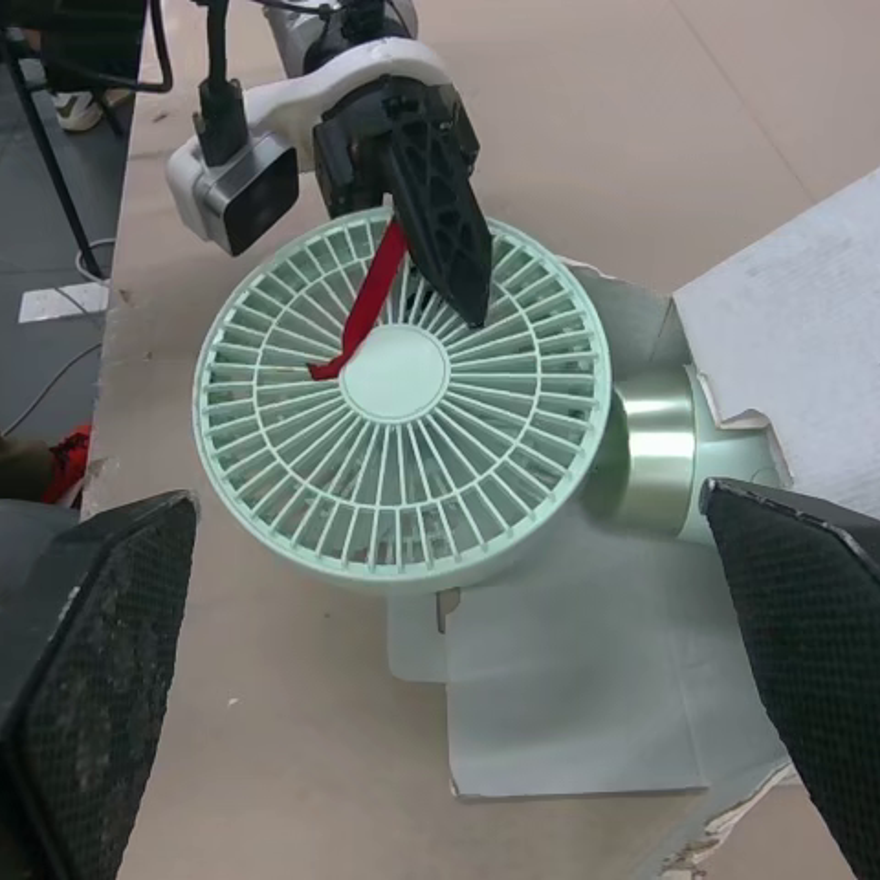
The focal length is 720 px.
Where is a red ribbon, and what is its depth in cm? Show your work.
Location: (378, 283)
Endpoints: (321, 380), (403, 235)
Size in the image = √((403 − 321)² + (380 − 235)²) = 167 px
Physical size ≈ 5.5 cm
Depth = focal length × physical size / size in the image = 720 × 5.5 / 167 = 23.7 cm
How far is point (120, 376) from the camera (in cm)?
33.9
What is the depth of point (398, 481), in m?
0.22
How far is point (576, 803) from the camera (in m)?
0.23
